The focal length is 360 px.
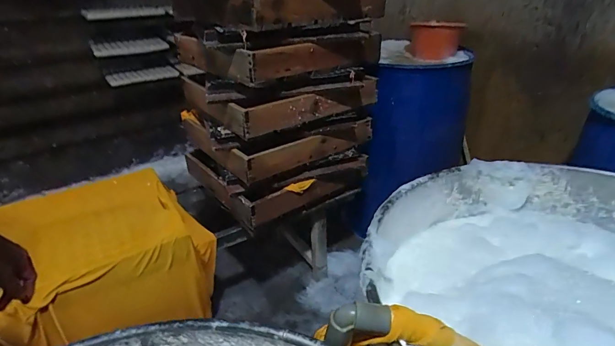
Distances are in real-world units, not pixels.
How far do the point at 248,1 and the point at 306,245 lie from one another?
115.5cm

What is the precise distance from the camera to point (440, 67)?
145.9cm

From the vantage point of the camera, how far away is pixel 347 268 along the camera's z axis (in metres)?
1.706

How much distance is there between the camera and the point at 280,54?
1.036m

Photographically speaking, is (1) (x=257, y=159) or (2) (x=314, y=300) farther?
(2) (x=314, y=300)

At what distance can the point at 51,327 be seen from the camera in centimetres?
96.7

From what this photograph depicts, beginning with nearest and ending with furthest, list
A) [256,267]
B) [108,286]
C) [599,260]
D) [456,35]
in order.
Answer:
[599,260] < [108,286] < [456,35] < [256,267]

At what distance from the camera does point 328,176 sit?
1.329m

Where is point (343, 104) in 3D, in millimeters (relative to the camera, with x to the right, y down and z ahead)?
(124, -238, 1256)

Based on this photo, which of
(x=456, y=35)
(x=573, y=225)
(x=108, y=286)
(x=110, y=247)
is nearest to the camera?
(x=573, y=225)

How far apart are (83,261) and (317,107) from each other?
0.900 meters

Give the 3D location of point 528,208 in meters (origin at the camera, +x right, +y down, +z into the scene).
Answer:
(0.576, 0.091, 0.945)

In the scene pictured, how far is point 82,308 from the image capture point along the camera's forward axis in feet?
3.274

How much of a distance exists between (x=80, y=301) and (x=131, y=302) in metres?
0.129

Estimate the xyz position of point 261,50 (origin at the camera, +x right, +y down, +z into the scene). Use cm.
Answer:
(-12.5, -33.8, 99.9)

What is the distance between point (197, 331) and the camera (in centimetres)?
52.8

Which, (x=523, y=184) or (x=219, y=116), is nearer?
(x=523, y=184)

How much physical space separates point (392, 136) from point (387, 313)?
1227 millimetres

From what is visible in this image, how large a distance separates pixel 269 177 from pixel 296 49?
41.9cm

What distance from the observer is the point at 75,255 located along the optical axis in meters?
1.186

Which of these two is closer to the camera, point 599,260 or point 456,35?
point 599,260

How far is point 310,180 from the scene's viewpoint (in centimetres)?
128.8

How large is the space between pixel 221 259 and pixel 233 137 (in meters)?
0.830
